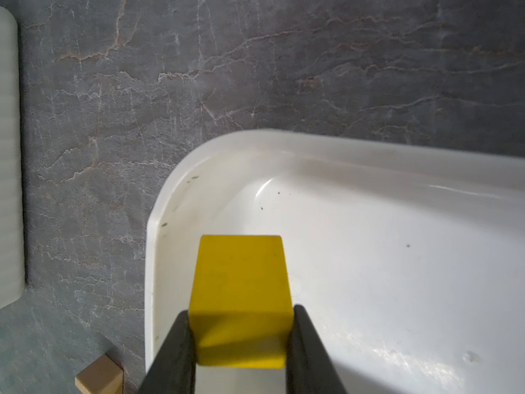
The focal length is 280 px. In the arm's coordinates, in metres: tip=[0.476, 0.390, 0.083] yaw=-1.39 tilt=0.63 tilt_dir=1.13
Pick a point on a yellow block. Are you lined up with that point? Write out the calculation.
Yellow block: pixel (239, 277)
Where the gripper would land if lowered straight down: (237, 332)
Gap right in the picture: about 0.002 m
Gap up in the picture: about 0.020 m
Picture right, in the arm's axes = (cos(yaw), sin(yaw)) = (cos(-1.39), sin(-1.39)) = (0.180, -0.984)
Picture up, in the arm's axes = (-sin(yaw), cos(yaw)) = (0.984, 0.180)
Move = gap right * picture right + gap up * picture up = 0.002 * (0.180, -0.984) + 0.020 * (0.984, 0.180) = (0.020, 0.002) m
Target = tip + move = (0.476, 0.390) + (0.020, 0.002) = (0.496, 0.392) m
Distance to move = sqrt(0.020^2 + 0.002^2) = 0.02010 m
Lined up (within 0.02 m)? 0.02010 >= 0.02, so no
